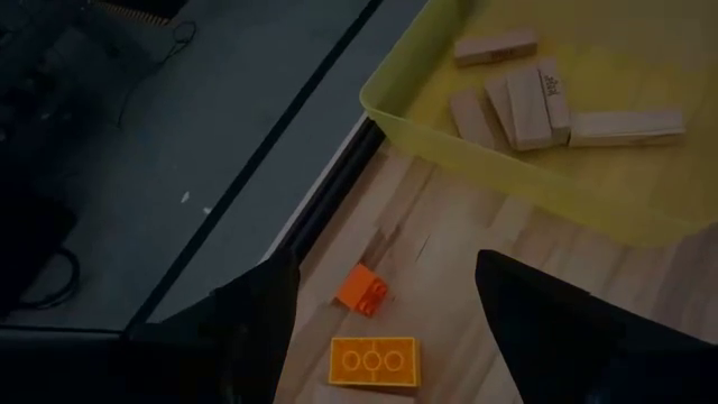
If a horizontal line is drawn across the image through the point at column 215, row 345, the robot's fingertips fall above it.
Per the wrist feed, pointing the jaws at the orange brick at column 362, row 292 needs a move down.
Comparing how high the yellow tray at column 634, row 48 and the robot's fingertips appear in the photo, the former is higher.
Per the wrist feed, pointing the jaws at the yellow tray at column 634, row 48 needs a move up.
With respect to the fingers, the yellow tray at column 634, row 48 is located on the right.
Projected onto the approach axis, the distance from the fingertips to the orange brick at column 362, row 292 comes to 5.5 inches.
